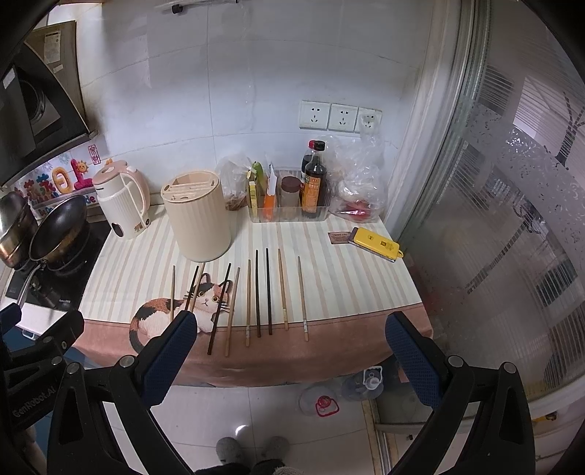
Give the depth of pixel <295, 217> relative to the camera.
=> Approximately 27.9 inches.
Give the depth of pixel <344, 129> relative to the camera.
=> Approximately 25.4 inches.
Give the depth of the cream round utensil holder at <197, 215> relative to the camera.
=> Approximately 18.6 inches.
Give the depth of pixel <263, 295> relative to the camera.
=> Approximately 21.2 inches.
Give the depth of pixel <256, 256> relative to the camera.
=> Approximately 24.2 inches.
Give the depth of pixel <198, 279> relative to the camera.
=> Approximately 21.6 inches.
